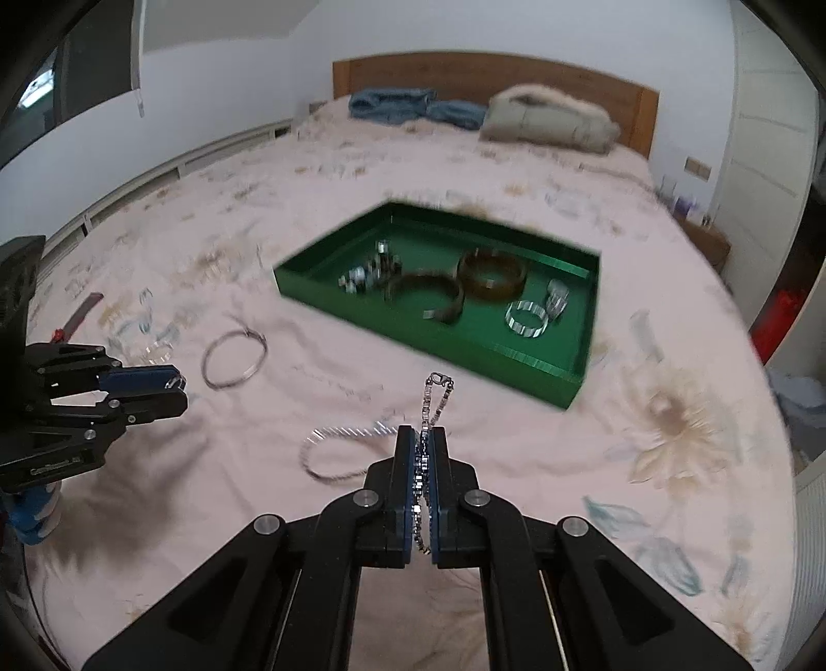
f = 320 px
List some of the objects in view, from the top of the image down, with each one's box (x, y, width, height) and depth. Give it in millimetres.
blue folded clothing: [349, 88, 87, 37], 1174 mm
gray pillow: [480, 91, 141, 63], 922 mm
blue folded clothing: [425, 100, 62, 31], 1115 mm
green tray: [274, 202, 325, 206], 204 mm
brown bangle: [456, 248, 71, 54], 333 mm
dark cuff bracelet: [385, 270, 80, 54], 313 mm
thin silver bangle: [505, 300, 44, 38], 295 mm
silver ring bracelet: [299, 421, 99, 63], 205 mm

